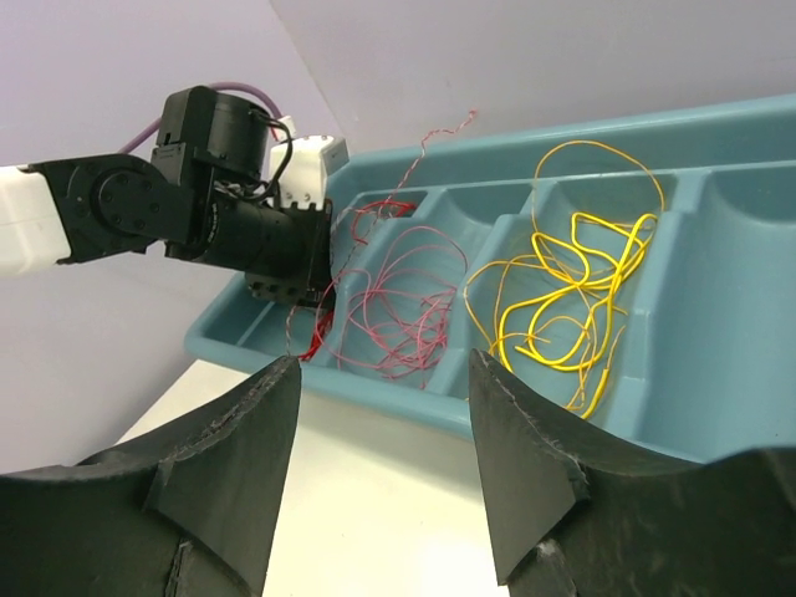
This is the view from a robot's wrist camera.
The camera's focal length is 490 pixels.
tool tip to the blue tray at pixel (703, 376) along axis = 7 centimeters
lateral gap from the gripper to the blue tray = Right by 19 centimeters
